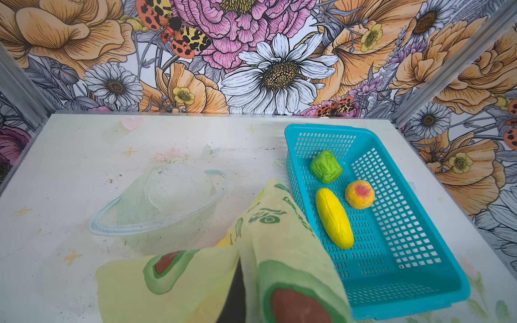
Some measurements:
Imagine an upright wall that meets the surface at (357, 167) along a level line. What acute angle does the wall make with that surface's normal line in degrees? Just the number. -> 77
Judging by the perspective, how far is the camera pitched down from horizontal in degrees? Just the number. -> 53
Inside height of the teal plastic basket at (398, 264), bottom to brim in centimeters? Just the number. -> 10.7
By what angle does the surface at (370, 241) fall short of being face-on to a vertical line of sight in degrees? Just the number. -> 0
